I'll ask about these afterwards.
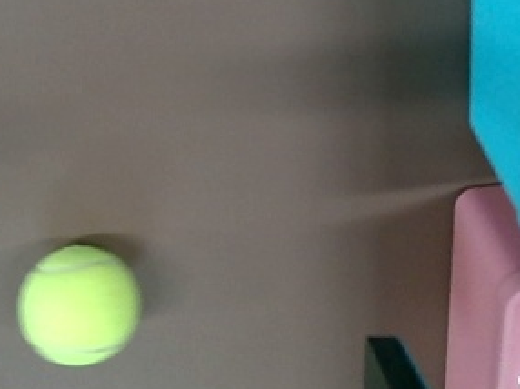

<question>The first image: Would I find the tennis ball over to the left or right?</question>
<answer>left</answer>
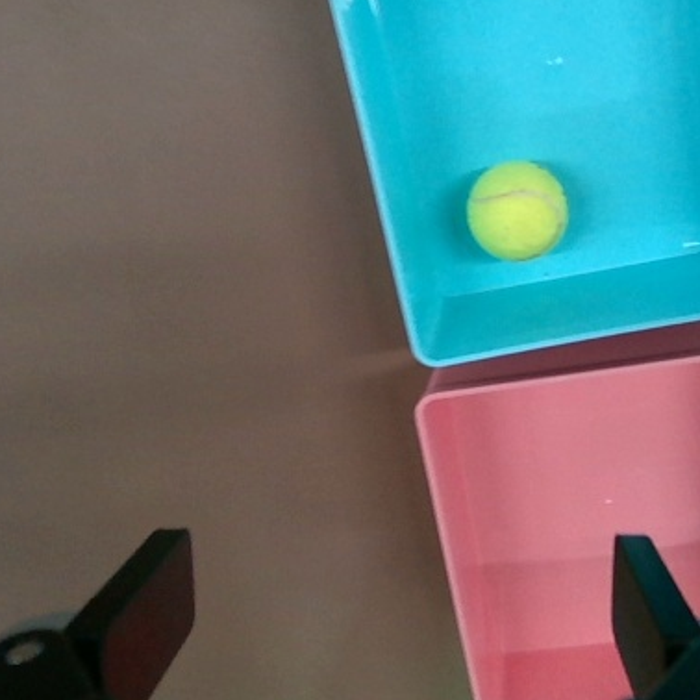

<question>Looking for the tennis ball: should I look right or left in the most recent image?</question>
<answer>right</answer>
